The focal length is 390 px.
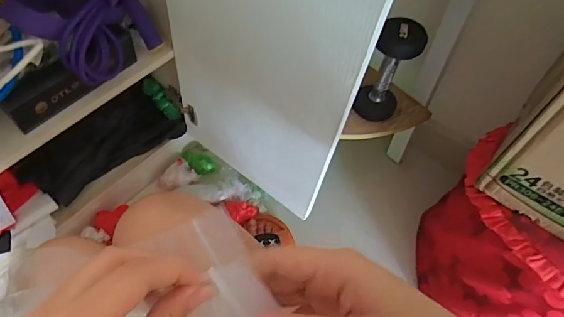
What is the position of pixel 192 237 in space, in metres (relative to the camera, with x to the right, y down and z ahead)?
(-0.052, 0.045, 0.216)

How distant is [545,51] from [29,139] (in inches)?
38.54

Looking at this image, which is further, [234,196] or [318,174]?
[234,196]

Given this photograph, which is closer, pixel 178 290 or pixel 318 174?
pixel 178 290

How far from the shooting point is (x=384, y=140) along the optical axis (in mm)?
1083

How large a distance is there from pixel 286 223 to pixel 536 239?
0.470m

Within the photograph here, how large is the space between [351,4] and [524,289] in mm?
509

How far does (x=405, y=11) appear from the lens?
82.5cm

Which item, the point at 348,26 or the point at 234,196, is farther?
the point at 234,196

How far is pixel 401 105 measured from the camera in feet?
3.023

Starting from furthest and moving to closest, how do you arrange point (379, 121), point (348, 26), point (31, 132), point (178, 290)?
1. point (379, 121)
2. point (31, 132)
3. point (348, 26)
4. point (178, 290)

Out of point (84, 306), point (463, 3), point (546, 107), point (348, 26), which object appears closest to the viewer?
point (84, 306)

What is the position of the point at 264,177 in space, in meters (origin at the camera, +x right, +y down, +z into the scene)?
(-0.044, 0.041, 0.859)

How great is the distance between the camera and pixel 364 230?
95.8cm

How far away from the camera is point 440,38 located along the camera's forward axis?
0.820 meters

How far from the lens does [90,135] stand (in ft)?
2.571

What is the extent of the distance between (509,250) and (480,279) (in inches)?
5.05

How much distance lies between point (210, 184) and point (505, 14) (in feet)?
2.389

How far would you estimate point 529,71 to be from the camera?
884mm

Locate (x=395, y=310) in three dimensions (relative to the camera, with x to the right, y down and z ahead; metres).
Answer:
(0.056, 0.077, 0.211)

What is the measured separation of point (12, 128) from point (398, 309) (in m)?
0.658

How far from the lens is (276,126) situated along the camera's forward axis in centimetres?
70.2

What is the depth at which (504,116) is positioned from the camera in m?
0.965
